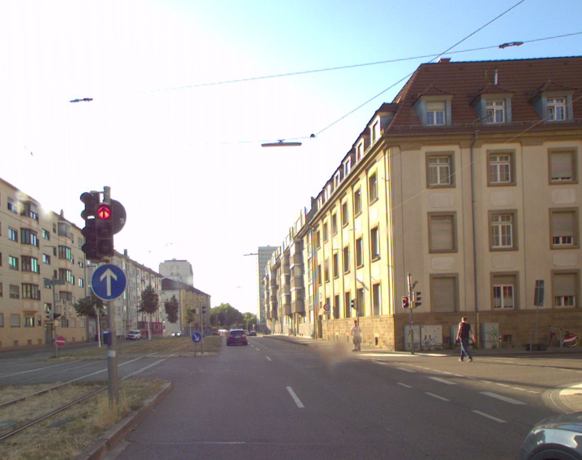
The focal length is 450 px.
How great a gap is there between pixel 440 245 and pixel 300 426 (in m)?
22.0

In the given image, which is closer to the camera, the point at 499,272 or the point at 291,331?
the point at 499,272

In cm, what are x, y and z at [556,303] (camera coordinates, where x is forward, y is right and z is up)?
(2690, 1426, -418)

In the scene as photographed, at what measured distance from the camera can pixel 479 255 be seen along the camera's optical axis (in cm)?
2691

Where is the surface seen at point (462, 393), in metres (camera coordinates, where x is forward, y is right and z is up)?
(10.10, 3.72, -3.54)

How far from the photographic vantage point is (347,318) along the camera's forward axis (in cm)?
3446

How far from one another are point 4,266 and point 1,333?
630 cm

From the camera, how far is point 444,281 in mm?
26640

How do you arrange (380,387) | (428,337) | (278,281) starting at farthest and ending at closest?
1. (278,281)
2. (428,337)
3. (380,387)

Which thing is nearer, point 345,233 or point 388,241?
point 388,241

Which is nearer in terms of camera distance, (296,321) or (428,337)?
(428,337)

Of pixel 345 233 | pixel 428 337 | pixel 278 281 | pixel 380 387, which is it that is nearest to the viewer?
pixel 380 387

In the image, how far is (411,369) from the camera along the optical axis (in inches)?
602

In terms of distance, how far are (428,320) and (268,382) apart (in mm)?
16001

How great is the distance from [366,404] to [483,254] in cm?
2032

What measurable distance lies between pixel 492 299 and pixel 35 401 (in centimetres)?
2425

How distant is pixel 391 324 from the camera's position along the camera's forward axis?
2599cm

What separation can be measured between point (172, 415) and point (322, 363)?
1139cm

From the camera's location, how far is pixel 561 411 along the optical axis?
312cm

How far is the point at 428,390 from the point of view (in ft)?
34.6

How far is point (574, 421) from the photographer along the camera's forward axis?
2.83 metres

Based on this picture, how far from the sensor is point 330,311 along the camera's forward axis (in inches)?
1556

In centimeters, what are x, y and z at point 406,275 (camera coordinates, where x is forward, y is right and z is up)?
(2621, 622, -263)
